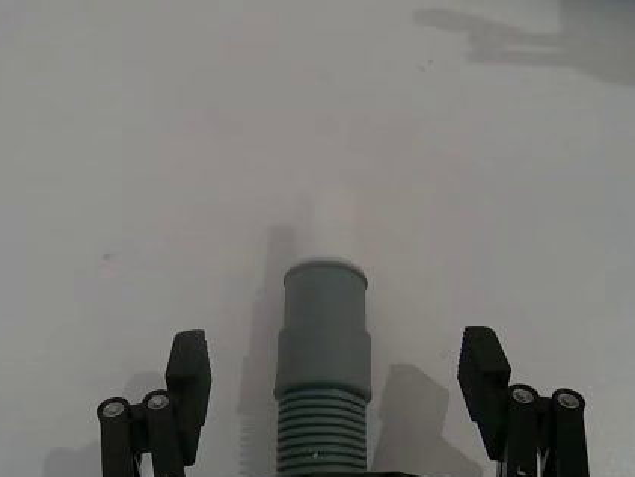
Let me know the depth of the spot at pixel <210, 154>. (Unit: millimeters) Depth: 245 millimeters.
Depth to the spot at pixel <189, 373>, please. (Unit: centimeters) Close to 15.2 centimeters.
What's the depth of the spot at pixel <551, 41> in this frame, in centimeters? 27.3 centimeters.
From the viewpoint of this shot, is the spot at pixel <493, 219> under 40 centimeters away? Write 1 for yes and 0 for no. 1
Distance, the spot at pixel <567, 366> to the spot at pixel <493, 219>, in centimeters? Roughly 5.9 centimeters.
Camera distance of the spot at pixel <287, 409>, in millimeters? The depth is 156 millimeters.
